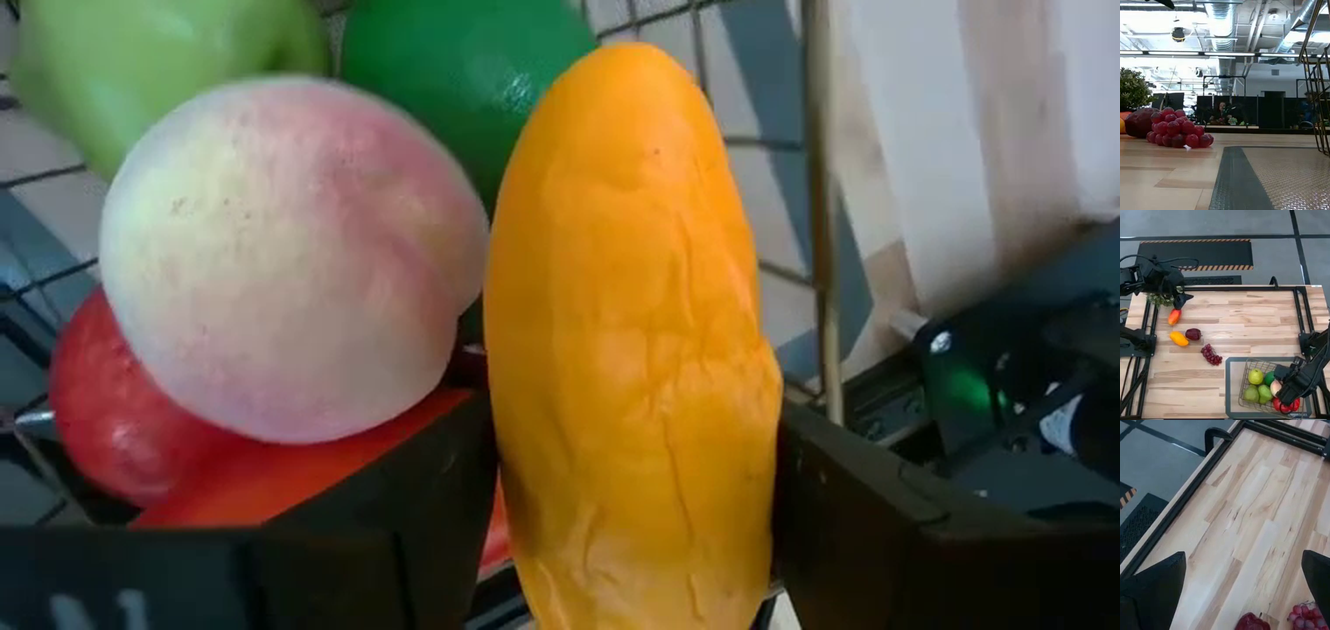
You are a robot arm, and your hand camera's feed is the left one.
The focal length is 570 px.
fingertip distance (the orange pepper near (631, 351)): 3.4 centimeters
